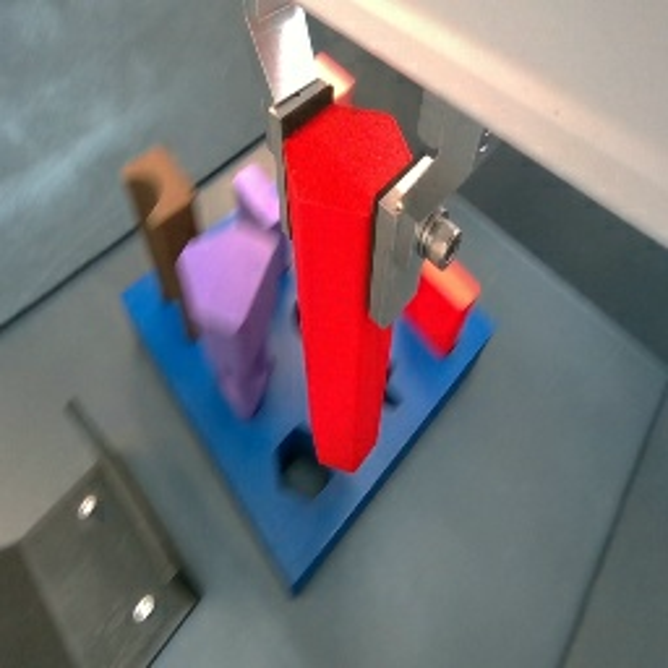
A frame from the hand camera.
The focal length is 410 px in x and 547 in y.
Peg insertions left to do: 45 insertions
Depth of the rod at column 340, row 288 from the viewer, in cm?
roughly 13.4 centimeters
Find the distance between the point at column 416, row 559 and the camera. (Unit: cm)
roughly 31.6 centimeters
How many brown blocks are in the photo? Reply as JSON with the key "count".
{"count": 1}
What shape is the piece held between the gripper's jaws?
A long prism with flat sides
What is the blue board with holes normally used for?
Holding shaped pegs in matching holes
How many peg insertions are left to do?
There are 45 insertions left to do.
